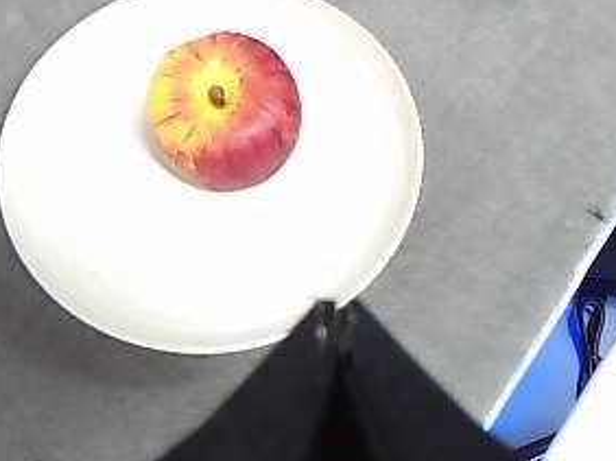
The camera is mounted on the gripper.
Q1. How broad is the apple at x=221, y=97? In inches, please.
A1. 2.8 inches

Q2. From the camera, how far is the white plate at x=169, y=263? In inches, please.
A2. 18.2 inches

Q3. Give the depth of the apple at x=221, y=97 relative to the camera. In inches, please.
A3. 18.2 inches

